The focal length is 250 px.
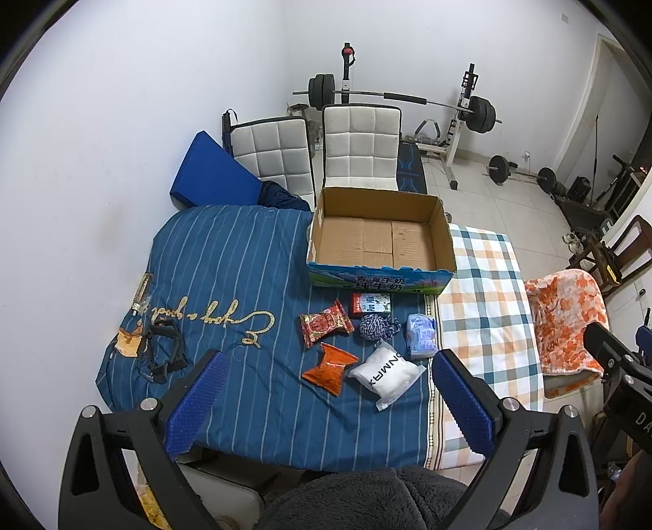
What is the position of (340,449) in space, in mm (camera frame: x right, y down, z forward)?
(26, 349, 420)

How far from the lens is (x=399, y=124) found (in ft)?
3.408

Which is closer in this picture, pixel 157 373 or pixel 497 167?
pixel 157 373

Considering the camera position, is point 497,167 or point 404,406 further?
point 497,167

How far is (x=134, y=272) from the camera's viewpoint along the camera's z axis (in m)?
0.586

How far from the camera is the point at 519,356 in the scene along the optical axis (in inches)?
19.02

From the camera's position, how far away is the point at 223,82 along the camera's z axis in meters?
0.815

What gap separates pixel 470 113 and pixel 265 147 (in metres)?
1.633

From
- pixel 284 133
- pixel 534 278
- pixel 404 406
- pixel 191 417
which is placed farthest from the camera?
pixel 534 278

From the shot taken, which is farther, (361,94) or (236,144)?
(361,94)

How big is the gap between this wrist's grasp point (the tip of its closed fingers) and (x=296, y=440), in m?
0.432

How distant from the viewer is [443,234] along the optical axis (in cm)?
59.0

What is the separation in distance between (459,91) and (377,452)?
2.478m

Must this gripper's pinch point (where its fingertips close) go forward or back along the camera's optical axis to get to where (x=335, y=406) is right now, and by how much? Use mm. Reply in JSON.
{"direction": "forward", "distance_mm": 338}

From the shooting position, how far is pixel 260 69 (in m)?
1.092

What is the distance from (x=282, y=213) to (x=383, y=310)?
42.1 cm

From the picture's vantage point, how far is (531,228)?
166.5 centimetres

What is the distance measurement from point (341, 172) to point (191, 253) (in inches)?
37.03

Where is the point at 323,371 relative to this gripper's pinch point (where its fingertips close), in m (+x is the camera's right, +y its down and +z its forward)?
(-0.008, 0.164, 0.367)

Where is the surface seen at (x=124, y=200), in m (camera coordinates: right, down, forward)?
(-0.572, -0.213, 0.507)

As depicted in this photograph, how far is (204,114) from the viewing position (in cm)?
77.5

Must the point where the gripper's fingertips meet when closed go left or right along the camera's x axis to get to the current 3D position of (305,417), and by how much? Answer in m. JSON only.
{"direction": "left", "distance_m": 0.045}

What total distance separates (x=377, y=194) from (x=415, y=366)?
44.9 centimetres

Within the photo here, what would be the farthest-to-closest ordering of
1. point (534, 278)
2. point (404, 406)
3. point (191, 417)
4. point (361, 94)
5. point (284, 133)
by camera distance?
point (361, 94)
point (534, 278)
point (284, 133)
point (404, 406)
point (191, 417)

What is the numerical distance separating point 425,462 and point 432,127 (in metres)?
2.427

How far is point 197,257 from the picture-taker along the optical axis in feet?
2.119

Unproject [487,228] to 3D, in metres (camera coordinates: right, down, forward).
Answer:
(1.257, -0.376, 1.649)
